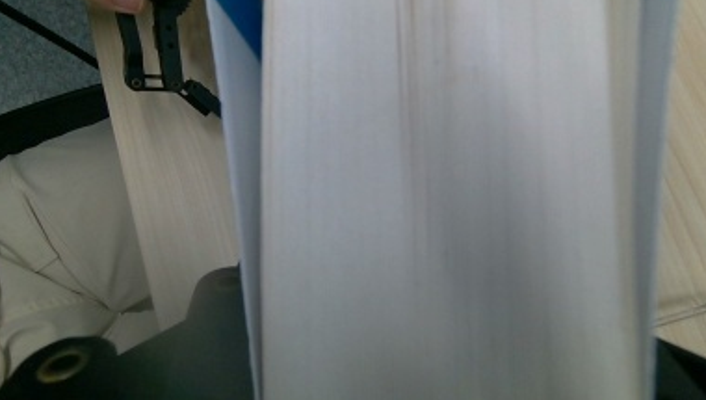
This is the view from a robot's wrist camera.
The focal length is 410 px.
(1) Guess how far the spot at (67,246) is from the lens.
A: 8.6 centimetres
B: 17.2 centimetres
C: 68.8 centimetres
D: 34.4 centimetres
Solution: D: 34.4 centimetres
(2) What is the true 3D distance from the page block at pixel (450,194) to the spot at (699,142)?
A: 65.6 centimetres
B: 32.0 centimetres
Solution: B: 32.0 centimetres
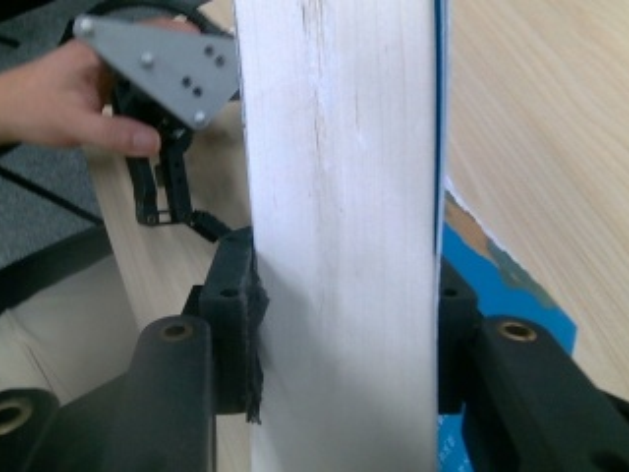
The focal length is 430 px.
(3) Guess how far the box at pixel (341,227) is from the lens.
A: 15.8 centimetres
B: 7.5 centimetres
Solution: B: 7.5 centimetres
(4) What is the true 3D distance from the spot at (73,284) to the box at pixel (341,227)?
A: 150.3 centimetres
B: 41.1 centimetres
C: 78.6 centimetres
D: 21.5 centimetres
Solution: B: 41.1 centimetres
